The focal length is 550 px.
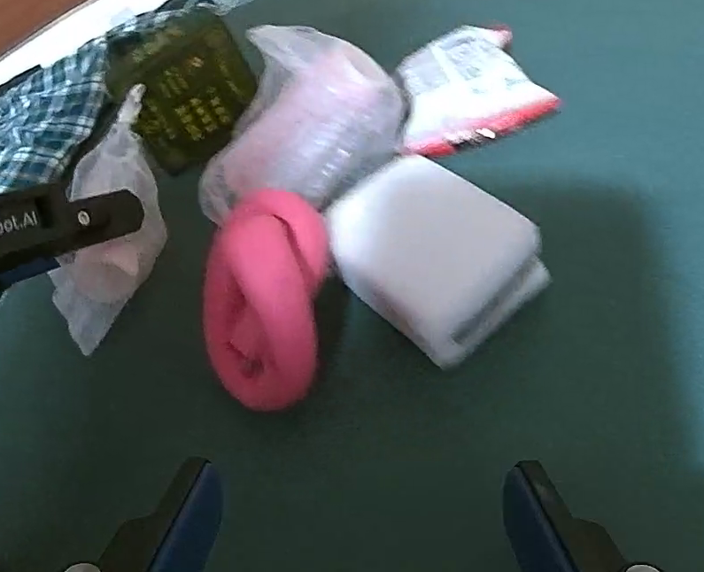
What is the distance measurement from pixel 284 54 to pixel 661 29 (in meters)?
0.205

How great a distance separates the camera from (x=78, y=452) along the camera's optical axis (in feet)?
0.619

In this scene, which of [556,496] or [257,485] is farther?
[257,485]

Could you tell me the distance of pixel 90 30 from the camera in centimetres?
53.3

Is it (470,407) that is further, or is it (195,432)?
(195,432)

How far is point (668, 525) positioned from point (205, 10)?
284 mm

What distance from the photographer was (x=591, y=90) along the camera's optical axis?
0.218 m

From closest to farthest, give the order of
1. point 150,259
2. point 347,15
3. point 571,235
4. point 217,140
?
1. point 571,235
2. point 150,259
3. point 217,140
4. point 347,15

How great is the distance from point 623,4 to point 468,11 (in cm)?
9.6

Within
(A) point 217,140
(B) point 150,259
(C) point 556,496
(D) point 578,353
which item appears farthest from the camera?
(A) point 217,140

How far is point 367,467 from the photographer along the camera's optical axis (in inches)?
5.82

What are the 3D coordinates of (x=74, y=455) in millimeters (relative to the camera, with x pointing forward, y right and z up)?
(189, -111, -66)

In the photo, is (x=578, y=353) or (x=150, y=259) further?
(x=150, y=259)

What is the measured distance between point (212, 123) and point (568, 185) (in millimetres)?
178

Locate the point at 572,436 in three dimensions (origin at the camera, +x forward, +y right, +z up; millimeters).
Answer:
(133, 59, -39)

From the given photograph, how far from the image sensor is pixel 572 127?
0.206 m

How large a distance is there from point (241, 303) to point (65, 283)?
10.3cm

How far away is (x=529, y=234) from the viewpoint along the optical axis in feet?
0.479

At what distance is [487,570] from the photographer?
119 mm

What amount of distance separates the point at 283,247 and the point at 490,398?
0.233 ft

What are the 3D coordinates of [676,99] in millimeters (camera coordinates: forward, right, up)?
(198, 140, 84)

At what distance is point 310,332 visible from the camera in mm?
150

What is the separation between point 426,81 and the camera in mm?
211
